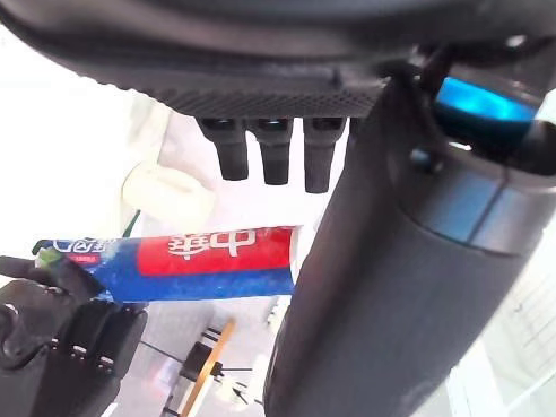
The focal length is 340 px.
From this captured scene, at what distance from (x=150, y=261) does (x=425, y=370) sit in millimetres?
141

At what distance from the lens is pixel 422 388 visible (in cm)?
6.9

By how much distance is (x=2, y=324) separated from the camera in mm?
172

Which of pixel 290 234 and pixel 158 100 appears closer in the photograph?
pixel 158 100

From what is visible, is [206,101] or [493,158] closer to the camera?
[493,158]

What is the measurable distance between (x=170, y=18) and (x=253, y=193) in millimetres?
561

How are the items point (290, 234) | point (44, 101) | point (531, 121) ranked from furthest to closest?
1. point (44, 101)
2. point (290, 234)
3. point (531, 121)

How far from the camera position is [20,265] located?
0.688 ft

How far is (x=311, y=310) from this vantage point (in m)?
0.07

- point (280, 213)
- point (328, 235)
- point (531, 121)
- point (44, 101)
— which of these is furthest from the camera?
point (280, 213)

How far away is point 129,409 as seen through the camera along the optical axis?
0.95m

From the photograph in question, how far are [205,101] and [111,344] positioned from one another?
0.21m

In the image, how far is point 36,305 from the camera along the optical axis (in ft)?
0.61

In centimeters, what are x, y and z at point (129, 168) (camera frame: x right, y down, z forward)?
(-23.0, -6.2, 55.9)

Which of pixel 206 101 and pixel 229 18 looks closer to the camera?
pixel 229 18

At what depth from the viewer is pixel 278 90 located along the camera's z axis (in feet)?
0.20

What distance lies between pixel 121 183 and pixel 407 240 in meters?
0.58

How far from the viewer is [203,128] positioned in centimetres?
13.0

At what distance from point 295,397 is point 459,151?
0.215 feet

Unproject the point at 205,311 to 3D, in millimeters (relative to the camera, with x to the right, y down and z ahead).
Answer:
(-142, 204, 695)

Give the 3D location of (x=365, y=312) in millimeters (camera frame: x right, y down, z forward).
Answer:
(17, 20, 64)

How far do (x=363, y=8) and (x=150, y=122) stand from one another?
0.61m

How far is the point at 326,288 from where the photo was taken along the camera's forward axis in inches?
2.74
